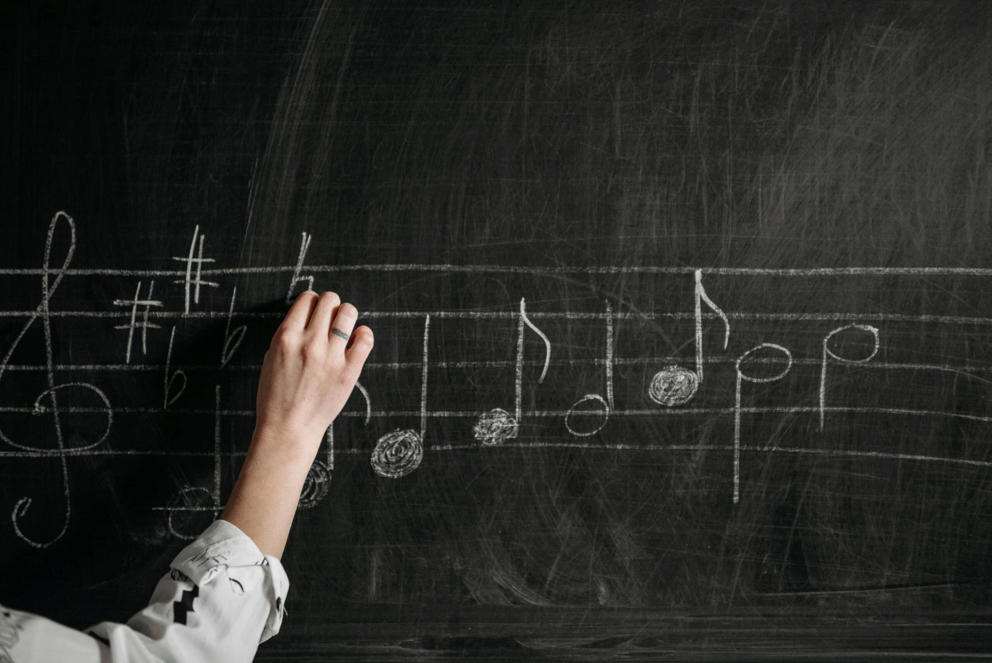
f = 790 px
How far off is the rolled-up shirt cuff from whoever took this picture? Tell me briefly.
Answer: Roughly 0.680 m.
